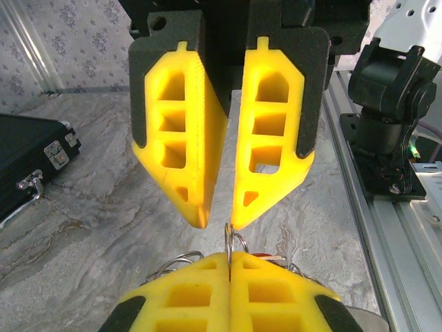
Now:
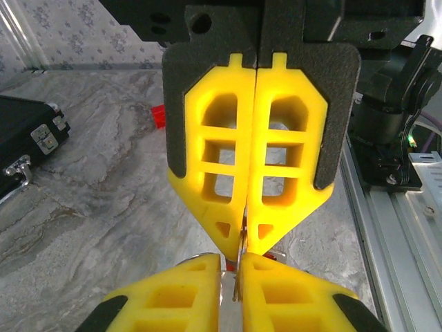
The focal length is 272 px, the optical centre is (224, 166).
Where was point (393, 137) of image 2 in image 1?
[394, 147]
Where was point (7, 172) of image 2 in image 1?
[20, 186]
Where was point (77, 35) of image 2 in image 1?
[91, 61]
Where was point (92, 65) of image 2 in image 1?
[104, 88]
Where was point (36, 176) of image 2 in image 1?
[47, 190]
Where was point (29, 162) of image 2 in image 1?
[41, 177]
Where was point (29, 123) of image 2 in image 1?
[42, 139]
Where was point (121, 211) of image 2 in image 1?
[127, 222]
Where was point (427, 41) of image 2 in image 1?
[418, 51]
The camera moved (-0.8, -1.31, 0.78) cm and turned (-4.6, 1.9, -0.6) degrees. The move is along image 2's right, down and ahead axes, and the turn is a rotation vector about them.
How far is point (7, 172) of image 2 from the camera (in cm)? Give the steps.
Same point in image 1: (20, 186)
Lens distortion: small
Without the rotation = (20, 186) rotated by (4.6, -1.9, 0.6) degrees = (6, 162)
Parallax in y = 162 - 172 = -10 px
Pixels from centre = 162 - 166 = -4 px
Depth = (focal length · move down - pixels from centre · move ahead) / parallax = (272 · (-1.31) - (-4) · 0.78) / (-10) = (-356.32 - (-3.12)) / (-10) = -353.2 / (-10) = 35.3 cm
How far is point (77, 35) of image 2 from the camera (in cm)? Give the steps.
Same point in image 1: (91, 61)
Lens distortion: small
Without the rotation = (91, 61) rotated by (4.6, -1.9, 0.6) degrees = (76, 31)
Parallax in y = 31 - 35 = -4 px, too small to triangulate
Estimated depth ≈ 67.5 cm
